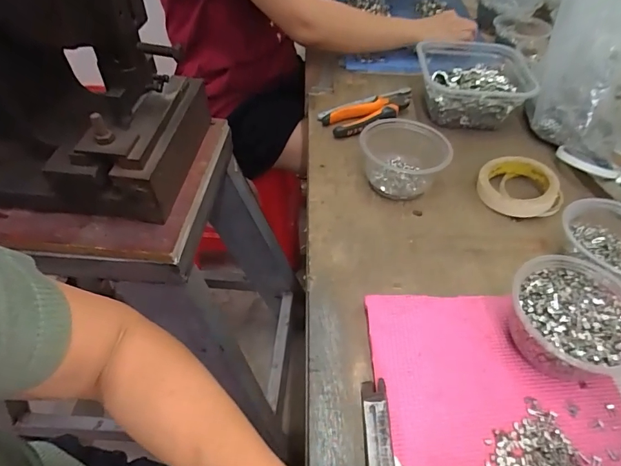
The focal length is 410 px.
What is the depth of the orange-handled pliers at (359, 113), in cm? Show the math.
Edge pixels: (322, 126), (411, 99)
True size parallel to the image plane ≈ 14.7 cm
Size in the image = sqrt((411 - 322)^2 + (126 - 99)^2) = 93 px
Depth = focal length * true size / size in the image = 410 * 14.7 / 93 = 64.8 cm
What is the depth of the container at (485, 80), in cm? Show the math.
Edge pixels: (424, 85), (538, 86)
True size parallel to the image plane ≈ 18.9 cm
Size in the image = sqrt((538 - 424)^2 + (86 - 85)^2) = 114 px
Depth = focal length * true size / size in the image = 410 * 18.9 / 114 = 68.0 cm
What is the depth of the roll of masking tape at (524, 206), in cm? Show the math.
Edge pixels: (476, 187), (560, 187)
True size parallel to the image plane ≈ 11.3 cm
Size in the image = 560 - 476 = 84 px
Depth = focal length * true size / size in the image = 410 * 11.3 / 84 = 55.2 cm
